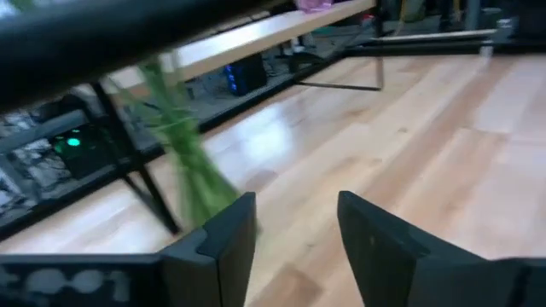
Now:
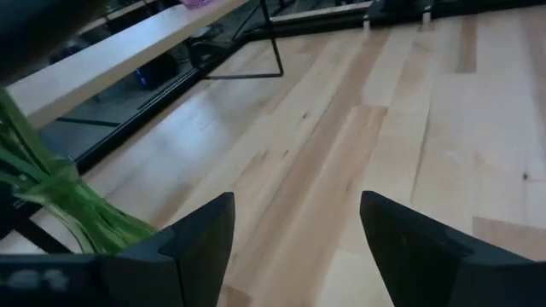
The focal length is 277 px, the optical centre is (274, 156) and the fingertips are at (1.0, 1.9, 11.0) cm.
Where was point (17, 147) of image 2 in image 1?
[163, 88]
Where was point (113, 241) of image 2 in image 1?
[206, 199]
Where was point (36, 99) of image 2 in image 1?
[172, 65]
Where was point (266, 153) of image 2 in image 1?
[356, 158]
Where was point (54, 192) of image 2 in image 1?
[174, 135]
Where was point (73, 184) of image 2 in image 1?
[189, 133]
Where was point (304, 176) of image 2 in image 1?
[397, 185]
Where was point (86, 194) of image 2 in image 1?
[195, 146]
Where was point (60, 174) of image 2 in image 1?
[183, 120]
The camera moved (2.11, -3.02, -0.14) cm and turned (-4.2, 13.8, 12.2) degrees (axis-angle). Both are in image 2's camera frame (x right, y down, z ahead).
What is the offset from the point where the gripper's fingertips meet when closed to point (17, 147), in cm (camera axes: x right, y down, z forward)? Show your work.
Same point in image 1: (163, 88)
Lens distortion: small
Without the rotation = (163, 88) rotated by (4.2, -13.8, -12.2) degrees = (55, 92)
Parallax in y = 92 − 147 = -55 px
Pixels from centre = 92 − 156 = -64 px
Depth = (focal length × move down − pixels from centre × move ahead) / parallax = (277 × (-3.02) − (-64) × (-0.14)) / (-55) = (-836.54 − 8.96) / (-55) = -845.5 / (-55) = 15.4 cm
Right of the camera ≈ -14.5 cm
Down from the camera ≈ -0.5 cm
Offset = (right, down, depth) − fingertips = (-14.5, -0.5, 15.4) − (1.0, 1.9, 11.0) = (-15.5, -2.4, 4.4) cm
Would the fingertips close on that exact spot? no
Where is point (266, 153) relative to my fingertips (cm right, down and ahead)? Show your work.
Same point in image 1: (356, 158)
Lens distortion: small
Without the rotation = (356, 158) rotated by (4.2, -13.8, -12.2) degrees = (284, 128)
Parallax in y = 128 − 153 = -25 px
Pixels from centre = 128 − 156 = -28 px
Depth = (focal length × move down − pixels from centre × move ahead) / parallax = (277 × (-3.02) − (-28) × (-0.14)) / (-25) = (-836.54 − 3.92) / (-25) = -840.46 / (-25) = 33.6 cm
Right of the camera = (x − centre x) × depth / focal length = (266 − 274) × 33.6 / 277 = -1.0 cm
Down from the camera = (y − centre y) × depth / focal length = (153 − 156) × 33.6 / 277 = -0.4 cm
Offset = (right, down, depth) − fingertips = (-1.0, -0.4, 33.6) − (1.0, 1.9, 11.0) = (-2.0, -2.3, 22.6) cm
Would the fingertips close on that exact spot? no
